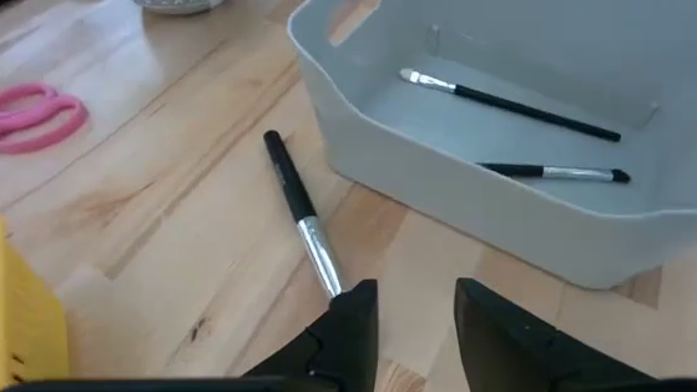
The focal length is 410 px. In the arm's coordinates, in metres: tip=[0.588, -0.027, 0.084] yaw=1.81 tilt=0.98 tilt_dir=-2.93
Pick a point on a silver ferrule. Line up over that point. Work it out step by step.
Silver ferrule: pixel (309, 230)
Where the gripper would land: (404, 382)
Error right in the picture ≈ -0.047 m
Error up in the picture ≈ 0.073 m
Picture right, in the arm's axes = (cos(yaw), sin(yaw)) = (cos(1.81), sin(1.81)) = (-0.237, 0.972)
Picture up, in the arm's axes = (-sin(yaw), cos(yaw)) = (-0.972, -0.237)
Move = error right × picture right + error up × picture up = -0.047 × (-0.237, 0.972) + 0.073 × (-0.972, -0.237) = (-0.060, -0.063) m
Goal = tip + move = (0.588, -0.027) + (-0.060, -0.063) = (0.528, -0.090) m
Length of the move = √((-0.060)² + (-0.063)²) = 0.087 m
Already lined up (within 0.02 m)? 0.087 ≥ 0.02, so no
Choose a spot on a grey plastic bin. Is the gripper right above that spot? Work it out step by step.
Grey plastic bin: pixel (647, 68)
Where the gripper would land: (404, 382)
Error right in the picture ≈ 0.141 m
Error up in the picture ≈ 0.159 m
Picture right, in the arm's axes = (cos(yaw), sin(yaw)) = (cos(1.81), sin(1.81)) = (-0.237, 0.972)
Picture up, in the arm's axes = (-sin(yaw), cos(yaw)) = (-0.972, -0.237)
Move = error right × picture right + error up × picture up = 0.141 × (-0.237, 0.972) + 0.159 × (-0.972, -0.237) = (-0.188, 0.099) m
Goal = tip + move = (0.588, -0.027) + (-0.188, 0.099) = (0.400, 0.072) m
Length of the move = √((-0.188)² + 0.099²) = 0.212 m
Lined up (within 0.02 m)? 0.212 ≥ 0.02, so no
